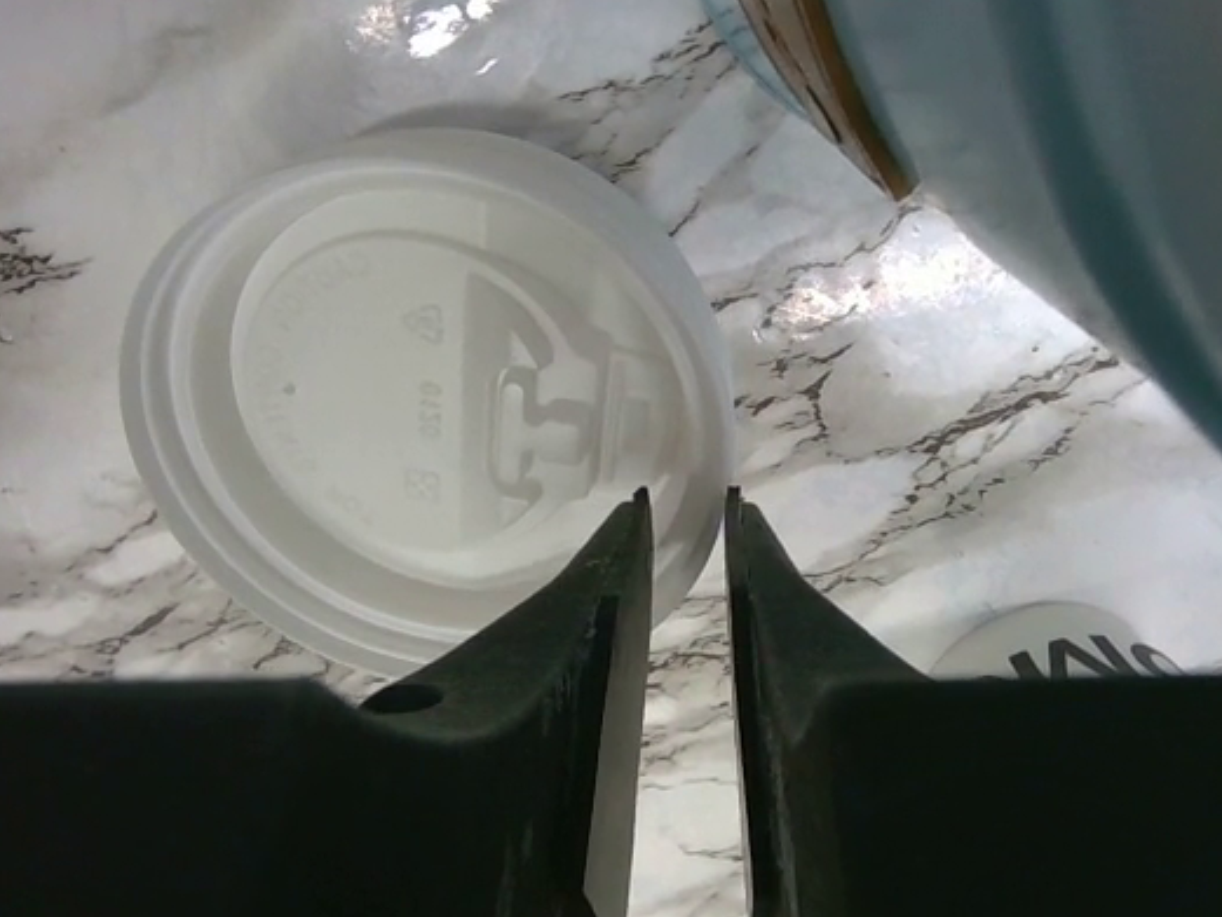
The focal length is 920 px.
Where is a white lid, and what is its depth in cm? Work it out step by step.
Pixel: (409, 359)
Edge pixels: (134, 453), (718, 337)
Size in the image = √((718 - 134)² + (453 - 337)²) = 595 px
Real size ≈ 9.7 cm
Distance from the camera = focal length × real size / size in the image = 920 × 9.7 / 595 = 15.0 cm
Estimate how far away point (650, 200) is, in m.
0.167
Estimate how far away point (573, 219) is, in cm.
13.4
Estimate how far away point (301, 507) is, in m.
0.155
